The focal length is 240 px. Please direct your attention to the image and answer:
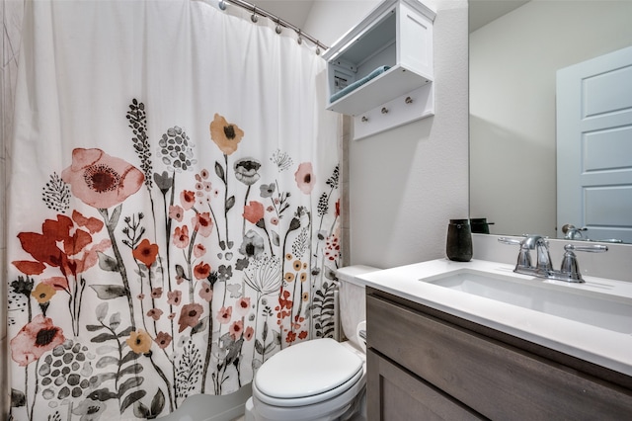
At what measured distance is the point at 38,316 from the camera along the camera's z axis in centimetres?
83

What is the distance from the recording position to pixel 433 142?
1.06 metres

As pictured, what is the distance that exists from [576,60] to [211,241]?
1448 millimetres

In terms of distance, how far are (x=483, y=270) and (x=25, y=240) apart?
5.01 ft

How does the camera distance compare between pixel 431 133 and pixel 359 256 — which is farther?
pixel 359 256

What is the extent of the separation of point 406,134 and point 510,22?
1.66 feet

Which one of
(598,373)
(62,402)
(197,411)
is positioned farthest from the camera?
(197,411)

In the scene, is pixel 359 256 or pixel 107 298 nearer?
pixel 107 298

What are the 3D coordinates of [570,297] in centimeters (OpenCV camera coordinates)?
(65, 22, 62)

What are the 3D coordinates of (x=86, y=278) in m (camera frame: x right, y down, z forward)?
(-0.85, 0.25, 0.90)

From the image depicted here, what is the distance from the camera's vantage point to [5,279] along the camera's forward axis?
2.67 feet

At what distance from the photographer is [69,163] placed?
88 cm

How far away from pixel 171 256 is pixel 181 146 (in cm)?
47

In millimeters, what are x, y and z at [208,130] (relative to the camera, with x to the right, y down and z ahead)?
(-491, -364, 1117)

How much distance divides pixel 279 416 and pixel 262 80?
4.72 feet

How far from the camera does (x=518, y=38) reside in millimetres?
860

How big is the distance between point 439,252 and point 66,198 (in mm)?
1447

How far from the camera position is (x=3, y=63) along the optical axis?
820 millimetres

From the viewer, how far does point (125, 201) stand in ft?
3.15

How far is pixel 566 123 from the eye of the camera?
2.49ft

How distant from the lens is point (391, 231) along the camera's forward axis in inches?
49.6

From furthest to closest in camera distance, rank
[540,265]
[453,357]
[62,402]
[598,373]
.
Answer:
1. [62,402]
2. [540,265]
3. [453,357]
4. [598,373]

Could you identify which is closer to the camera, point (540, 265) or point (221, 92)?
point (540, 265)
